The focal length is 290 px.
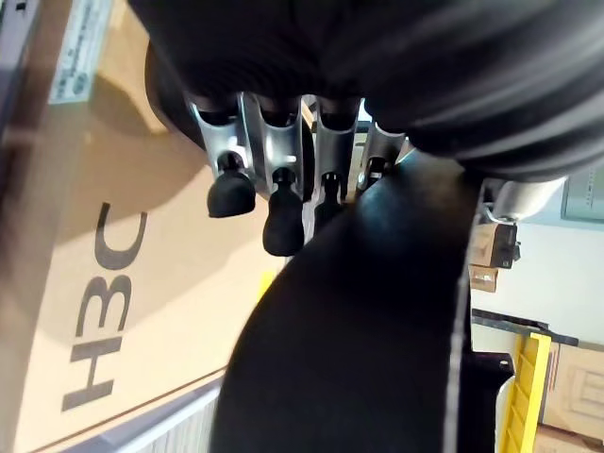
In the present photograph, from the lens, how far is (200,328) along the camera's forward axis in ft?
1.03

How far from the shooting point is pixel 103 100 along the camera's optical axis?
182 millimetres

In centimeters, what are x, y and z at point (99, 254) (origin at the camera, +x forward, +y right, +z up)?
(20.1, -14.3, -0.7)

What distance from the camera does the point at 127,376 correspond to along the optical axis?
24.1 centimetres

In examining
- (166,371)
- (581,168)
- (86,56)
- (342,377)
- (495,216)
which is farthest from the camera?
(166,371)

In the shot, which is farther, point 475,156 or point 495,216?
point 495,216

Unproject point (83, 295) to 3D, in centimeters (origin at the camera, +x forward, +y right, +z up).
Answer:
(19.7, -15.1, -3.5)

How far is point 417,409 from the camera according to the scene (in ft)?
0.15

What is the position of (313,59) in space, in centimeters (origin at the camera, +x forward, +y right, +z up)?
(6.5, 0.1, 4.0)

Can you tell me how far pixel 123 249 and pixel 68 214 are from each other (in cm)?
4.4

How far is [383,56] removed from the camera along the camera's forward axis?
5.8 centimetres

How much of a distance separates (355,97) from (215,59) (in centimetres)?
4.0

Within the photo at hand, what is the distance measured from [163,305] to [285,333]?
23.9 cm

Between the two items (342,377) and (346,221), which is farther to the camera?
(346,221)

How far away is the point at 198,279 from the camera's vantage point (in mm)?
298

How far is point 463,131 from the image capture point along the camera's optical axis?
69 mm

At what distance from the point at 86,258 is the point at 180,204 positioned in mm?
84

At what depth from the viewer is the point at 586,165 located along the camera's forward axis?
0.240 ft

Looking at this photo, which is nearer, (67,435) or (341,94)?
(341,94)

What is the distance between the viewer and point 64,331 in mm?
190

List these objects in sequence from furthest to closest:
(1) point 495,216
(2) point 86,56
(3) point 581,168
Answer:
1. (2) point 86,56
2. (1) point 495,216
3. (3) point 581,168

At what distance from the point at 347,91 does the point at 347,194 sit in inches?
2.27

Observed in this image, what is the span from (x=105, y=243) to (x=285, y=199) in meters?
0.16
